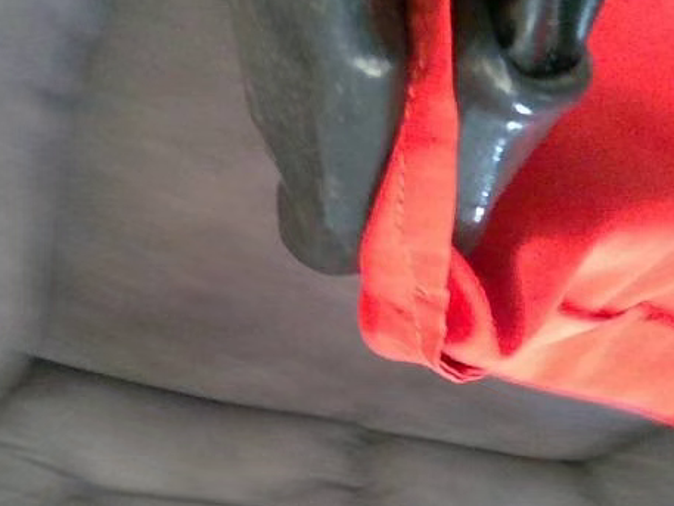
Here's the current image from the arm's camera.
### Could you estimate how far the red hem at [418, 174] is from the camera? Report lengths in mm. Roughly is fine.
Around 59 millimetres.

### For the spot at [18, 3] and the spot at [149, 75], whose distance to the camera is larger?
The spot at [149, 75] is farther.

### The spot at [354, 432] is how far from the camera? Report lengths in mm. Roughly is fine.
896 millimetres.

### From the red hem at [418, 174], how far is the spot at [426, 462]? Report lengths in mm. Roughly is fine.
924 millimetres

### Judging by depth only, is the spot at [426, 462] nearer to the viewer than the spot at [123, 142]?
No.

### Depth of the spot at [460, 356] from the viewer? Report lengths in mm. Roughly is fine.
The depth is 79 millimetres.

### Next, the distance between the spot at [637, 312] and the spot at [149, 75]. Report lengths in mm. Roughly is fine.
Close to 406 millimetres.

